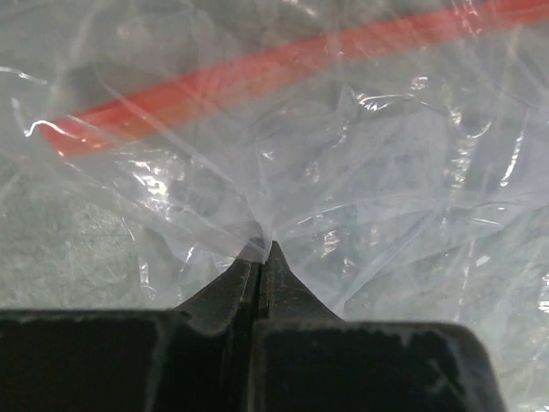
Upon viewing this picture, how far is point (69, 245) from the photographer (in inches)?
6.51

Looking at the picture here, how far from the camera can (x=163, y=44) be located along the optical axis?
0.134 m

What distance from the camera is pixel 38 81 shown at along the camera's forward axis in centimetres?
13.3

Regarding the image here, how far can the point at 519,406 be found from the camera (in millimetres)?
311

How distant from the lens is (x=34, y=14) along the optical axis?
123 millimetres

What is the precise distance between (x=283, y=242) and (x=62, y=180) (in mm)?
100

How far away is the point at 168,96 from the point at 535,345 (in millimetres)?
301

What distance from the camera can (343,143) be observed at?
167 millimetres

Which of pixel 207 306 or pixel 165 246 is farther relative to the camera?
pixel 165 246

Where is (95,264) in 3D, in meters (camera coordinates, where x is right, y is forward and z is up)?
(-0.081, 0.172, -0.026)

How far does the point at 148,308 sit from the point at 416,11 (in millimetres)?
180

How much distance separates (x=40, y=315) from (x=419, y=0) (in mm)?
159

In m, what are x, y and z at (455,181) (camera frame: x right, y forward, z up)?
(0.091, 0.188, 0.012)

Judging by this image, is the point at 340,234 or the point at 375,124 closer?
the point at 375,124

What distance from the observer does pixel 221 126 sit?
15.3 centimetres

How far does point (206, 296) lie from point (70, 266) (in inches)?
4.37

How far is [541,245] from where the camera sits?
0.726 feet

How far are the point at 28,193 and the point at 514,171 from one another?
0.745 feet

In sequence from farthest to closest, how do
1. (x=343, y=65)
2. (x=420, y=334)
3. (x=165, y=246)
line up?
(x=165, y=246), (x=343, y=65), (x=420, y=334)

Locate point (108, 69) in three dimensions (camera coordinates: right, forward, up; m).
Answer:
(-0.060, 0.135, 0.049)

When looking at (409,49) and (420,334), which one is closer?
(420,334)

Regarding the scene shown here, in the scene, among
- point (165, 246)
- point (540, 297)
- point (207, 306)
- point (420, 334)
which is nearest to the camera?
point (420, 334)

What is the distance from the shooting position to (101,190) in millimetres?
156
